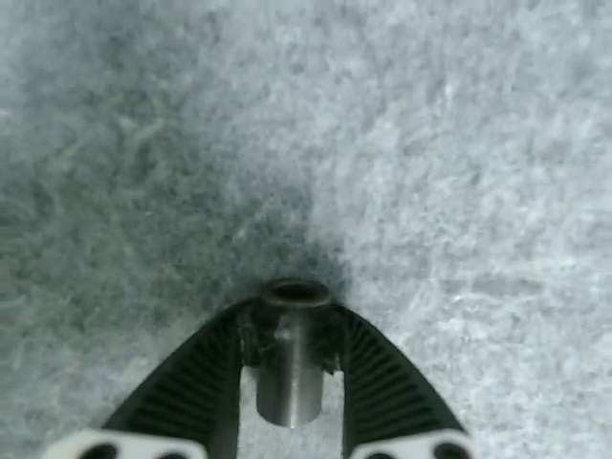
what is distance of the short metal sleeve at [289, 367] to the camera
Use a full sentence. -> Along the camera's viewing axis, the short metal sleeve at [289, 367] is 10.1 centimetres out.
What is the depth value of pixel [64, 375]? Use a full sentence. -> Seen from the camera, pixel [64, 375] lies at a depth of 12.1 centimetres.
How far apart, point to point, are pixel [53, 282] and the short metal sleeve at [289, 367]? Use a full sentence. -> Between pixel [53, 282] and the short metal sleeve at [289, 367], the distance is 7.2 centimetres.
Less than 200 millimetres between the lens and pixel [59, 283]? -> yes
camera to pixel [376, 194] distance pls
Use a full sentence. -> From the lens, pixel [376, 194] is about 11.7 centimetres away.
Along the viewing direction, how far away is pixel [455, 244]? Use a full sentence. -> Seen from the camera, pixel [455, 244] lies at a depth of 11.8 centimetres.
